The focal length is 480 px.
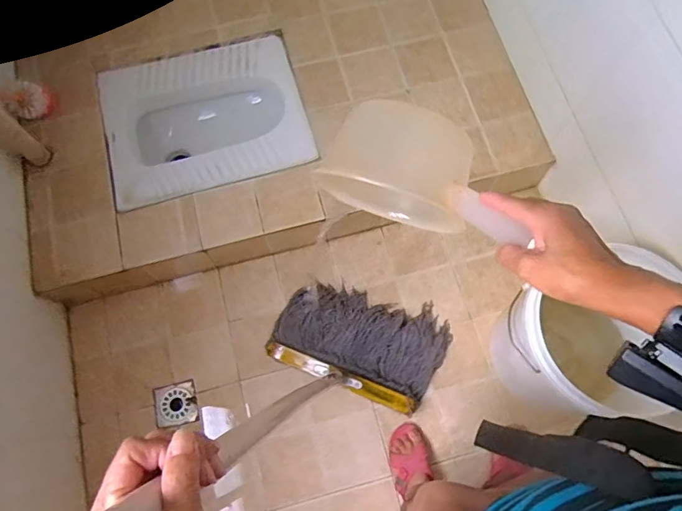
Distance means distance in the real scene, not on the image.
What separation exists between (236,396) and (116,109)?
77.5 cm

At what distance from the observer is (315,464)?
109.5 cm

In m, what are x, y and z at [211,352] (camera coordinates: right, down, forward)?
(-0.321, 0.241, 1.184)

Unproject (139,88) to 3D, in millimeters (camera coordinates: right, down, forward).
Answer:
(-528, -438, 1248)

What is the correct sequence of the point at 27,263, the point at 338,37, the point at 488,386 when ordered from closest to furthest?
the point at 27,263 → the point at 488,386 → the point at 338,37

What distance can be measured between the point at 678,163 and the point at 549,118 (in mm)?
398

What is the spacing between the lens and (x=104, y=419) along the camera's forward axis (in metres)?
1.092

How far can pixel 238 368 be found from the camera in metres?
1.173

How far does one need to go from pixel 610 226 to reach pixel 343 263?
2.035 ft

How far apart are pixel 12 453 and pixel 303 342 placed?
605 mm

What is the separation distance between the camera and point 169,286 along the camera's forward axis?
1.194 meters

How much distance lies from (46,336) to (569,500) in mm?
1084

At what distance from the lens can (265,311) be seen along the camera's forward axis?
1209 mm

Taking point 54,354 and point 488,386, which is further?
point 488,386

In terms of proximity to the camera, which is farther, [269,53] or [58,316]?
[269,53]

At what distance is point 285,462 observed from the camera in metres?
1.115

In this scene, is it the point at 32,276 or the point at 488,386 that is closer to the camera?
the point at 32,276

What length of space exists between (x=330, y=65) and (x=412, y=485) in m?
1.059

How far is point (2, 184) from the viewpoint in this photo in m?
1.041

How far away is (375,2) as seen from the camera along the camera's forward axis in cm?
131.5

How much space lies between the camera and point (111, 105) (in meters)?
1.186

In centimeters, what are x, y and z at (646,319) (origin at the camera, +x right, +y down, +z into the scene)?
(21.5, 4.5, 33.5)

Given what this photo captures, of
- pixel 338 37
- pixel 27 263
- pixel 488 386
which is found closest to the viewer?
pixel 27 263
